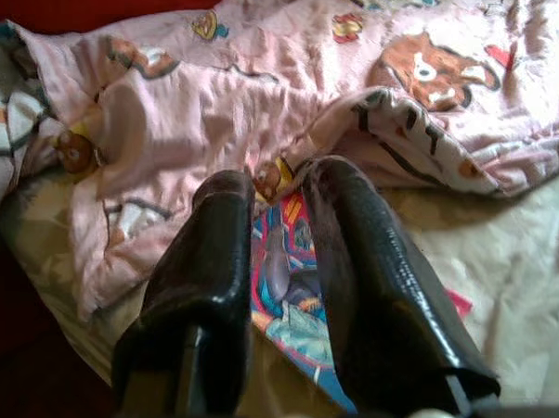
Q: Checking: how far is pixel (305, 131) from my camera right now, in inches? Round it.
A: 17
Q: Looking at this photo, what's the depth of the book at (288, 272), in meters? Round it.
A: 0.35
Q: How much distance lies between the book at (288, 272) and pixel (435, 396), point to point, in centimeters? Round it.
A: 29
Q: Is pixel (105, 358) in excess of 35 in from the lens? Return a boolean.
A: False
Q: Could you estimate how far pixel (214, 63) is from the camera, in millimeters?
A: 614
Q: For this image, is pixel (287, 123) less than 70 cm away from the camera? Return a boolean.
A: True
